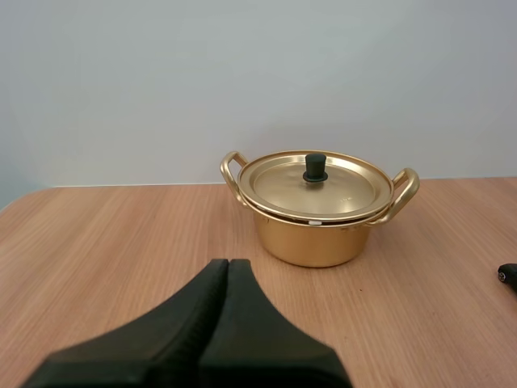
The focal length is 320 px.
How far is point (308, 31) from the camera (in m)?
0.400
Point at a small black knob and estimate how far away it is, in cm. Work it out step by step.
Position in the image: (315, 161)
Endpoints: (315, 153), (315, 182)
Size in the image = 182 - 153 = 29 px
Physical size ≈ 3.0 cm
Depth = focal length · physical size / size in the image = 320 · 3.0 / 29 = 33.1 cm
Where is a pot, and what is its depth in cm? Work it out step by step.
Position in the image: (317, 202)
Endpoints: (319, 151), (319, 266)
Size in the image = 266 - 151 = 115 px
Physical size ≈ 12.1 cm
Depth = focal length · physical size / size in the image = 320 · 12.1 / 115 = 33.7 cm
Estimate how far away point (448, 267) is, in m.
0.329
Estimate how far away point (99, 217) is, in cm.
42.6
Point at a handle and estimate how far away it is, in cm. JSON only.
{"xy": [234, 155], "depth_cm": 38.0}
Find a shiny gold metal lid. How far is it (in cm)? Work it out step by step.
Position in the image: (324, 186)
Endpoints: (239, 178), (392, 193)
Size in the image = √((392 - 239)² + (193 - 178)²) = 154 px
Physical size ≈ 16.3 cm
Depth = focal length · physical size / size in the image = 320 · 16.3 / 154 = 33.9 cm
